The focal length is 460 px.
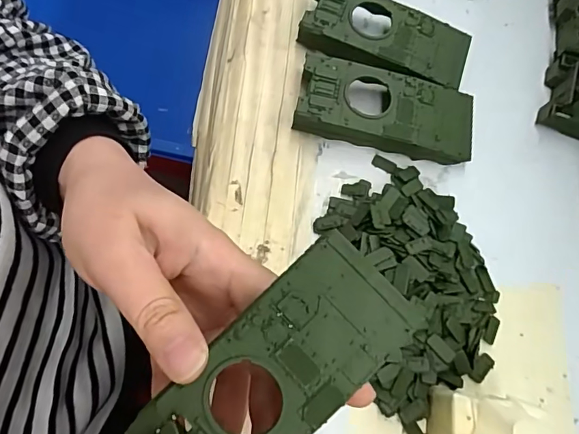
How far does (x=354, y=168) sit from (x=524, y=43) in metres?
0.151

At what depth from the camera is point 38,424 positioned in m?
0.280

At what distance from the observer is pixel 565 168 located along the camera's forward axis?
0.288m

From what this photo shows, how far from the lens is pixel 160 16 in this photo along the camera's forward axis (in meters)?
0.777

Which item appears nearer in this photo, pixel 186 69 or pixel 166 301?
pixel 166 301

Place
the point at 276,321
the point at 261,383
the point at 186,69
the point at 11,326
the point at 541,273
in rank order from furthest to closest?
the point at 186,69
the point at 541,273
the point at 11,326
the point at 261,383
the point at 276,321

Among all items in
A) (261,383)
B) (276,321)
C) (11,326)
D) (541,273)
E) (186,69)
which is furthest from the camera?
(186,69)

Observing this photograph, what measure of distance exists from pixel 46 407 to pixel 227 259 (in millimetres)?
199

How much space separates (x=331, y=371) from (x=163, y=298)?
6.6cm

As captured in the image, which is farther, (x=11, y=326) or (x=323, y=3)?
(x=323, y=3)

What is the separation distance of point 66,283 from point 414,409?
0.226 metres

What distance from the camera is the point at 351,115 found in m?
0.262

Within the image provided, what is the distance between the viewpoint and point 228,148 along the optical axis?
267 mm

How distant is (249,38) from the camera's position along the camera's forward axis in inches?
11.47

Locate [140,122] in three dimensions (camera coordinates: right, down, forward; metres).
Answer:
(-0.087, -0.055, 0.255)

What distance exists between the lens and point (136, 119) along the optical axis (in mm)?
252

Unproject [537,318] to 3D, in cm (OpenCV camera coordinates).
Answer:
(13.0, 5.3, 25.7)

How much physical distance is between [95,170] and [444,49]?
223 mm

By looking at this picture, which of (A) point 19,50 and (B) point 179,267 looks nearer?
(B) point 179,267

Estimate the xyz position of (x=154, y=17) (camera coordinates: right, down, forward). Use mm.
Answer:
(-243, -359, 781)

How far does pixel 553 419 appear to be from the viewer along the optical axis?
0.796 ft

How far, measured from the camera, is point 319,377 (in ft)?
0.538

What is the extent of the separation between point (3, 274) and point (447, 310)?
21.9 cm
